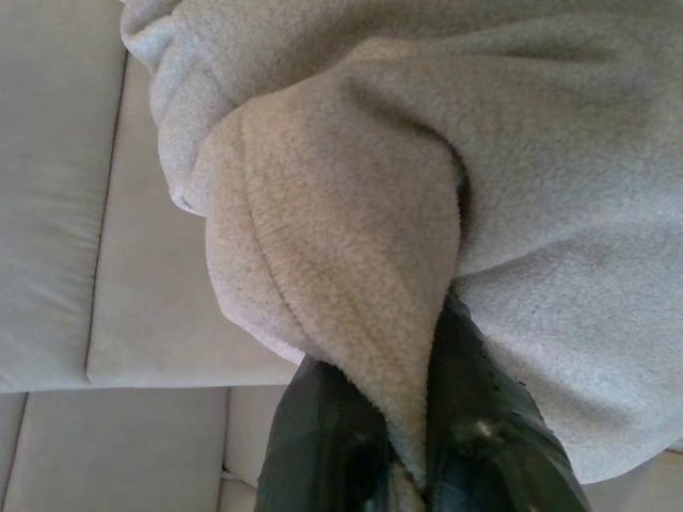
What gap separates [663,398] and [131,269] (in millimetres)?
612

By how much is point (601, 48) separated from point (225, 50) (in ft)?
0.217

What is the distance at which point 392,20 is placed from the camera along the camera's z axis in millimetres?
77

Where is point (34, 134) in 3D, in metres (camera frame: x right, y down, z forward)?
(-0.391, -0.156, 0.546)

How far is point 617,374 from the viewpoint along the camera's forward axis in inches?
4.17

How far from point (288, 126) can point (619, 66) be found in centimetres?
5.1

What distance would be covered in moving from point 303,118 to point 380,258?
0.024 metres

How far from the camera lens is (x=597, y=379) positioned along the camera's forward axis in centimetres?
10.7

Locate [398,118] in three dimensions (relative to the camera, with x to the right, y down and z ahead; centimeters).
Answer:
(0.8, -2.1, 6.6)

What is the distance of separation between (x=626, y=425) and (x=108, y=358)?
0.610 m

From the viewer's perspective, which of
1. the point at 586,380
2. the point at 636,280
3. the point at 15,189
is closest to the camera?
the point at 636,280

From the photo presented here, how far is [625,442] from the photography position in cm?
12.2

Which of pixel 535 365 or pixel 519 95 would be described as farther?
pixel 535 365

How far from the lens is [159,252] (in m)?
0.609

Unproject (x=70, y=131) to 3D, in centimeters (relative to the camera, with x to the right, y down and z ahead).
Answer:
(-36.0, -16.6, 56.9)

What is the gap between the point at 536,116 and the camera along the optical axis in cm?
6.4

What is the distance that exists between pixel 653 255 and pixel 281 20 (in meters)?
0.083

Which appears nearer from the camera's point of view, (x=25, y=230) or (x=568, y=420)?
(x=568, y=420)

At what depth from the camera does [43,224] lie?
548mm

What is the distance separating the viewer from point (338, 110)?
0.064 m

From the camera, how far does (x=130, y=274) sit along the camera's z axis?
594 mm

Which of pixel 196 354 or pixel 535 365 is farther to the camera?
pixel 196 354

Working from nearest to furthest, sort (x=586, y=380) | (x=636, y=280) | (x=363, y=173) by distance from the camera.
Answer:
(x=363, y=173), (x=636, y=280), (x=586, y=380)
